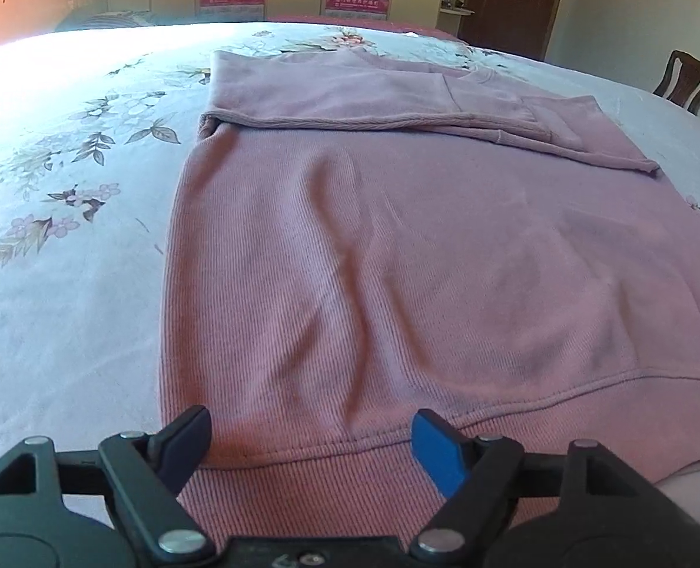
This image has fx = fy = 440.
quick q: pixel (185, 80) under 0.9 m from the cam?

Yes.

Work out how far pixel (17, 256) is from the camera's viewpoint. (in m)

Around 0.211 m.

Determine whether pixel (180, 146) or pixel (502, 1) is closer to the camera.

Pixel (180, 146).

